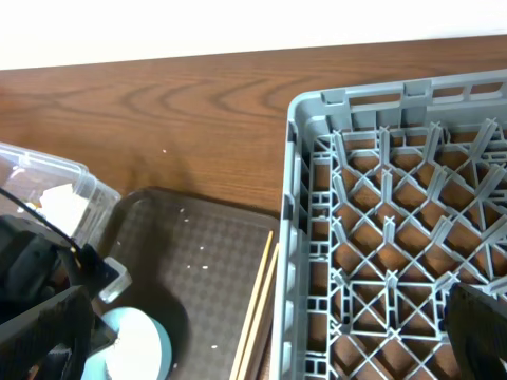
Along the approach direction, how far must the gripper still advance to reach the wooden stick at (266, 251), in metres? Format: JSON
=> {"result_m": 0.309}
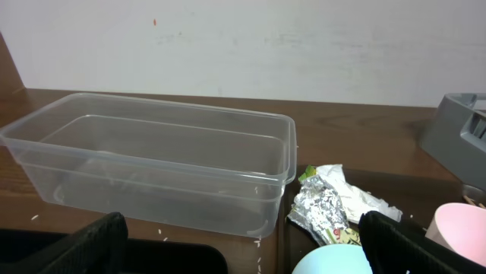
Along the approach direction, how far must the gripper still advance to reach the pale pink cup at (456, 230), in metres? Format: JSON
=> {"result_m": 0.080}
